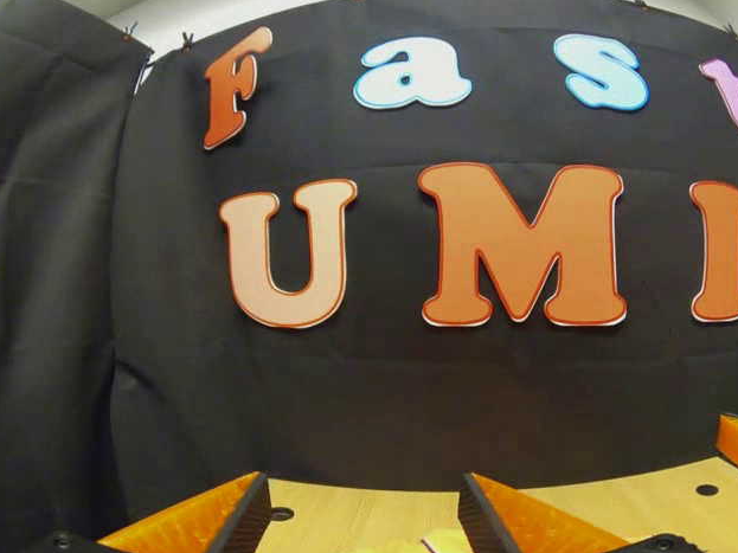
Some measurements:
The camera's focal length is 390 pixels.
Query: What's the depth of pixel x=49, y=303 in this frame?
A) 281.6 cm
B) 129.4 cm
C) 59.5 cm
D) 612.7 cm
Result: C)
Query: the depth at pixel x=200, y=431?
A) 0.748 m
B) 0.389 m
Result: A)
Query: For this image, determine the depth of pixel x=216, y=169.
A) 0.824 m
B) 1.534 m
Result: A)
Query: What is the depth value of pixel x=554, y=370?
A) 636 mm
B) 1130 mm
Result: A)
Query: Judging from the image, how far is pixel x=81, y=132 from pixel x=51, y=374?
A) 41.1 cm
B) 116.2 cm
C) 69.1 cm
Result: C)
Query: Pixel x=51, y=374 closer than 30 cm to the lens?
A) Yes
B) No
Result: B)
